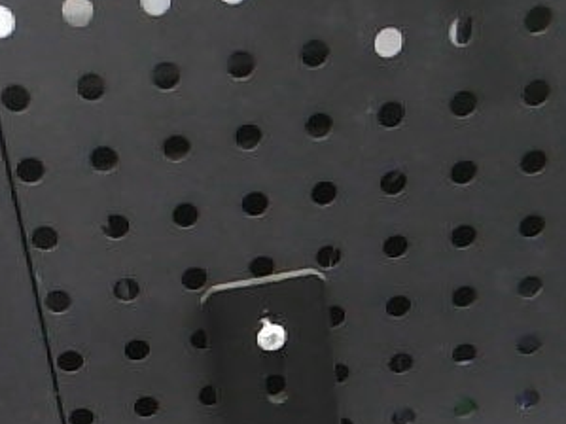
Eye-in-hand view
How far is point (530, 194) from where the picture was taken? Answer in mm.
around 223 mm
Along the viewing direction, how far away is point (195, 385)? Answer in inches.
around 8.8 in
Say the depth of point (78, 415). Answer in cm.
around 22.7 cm
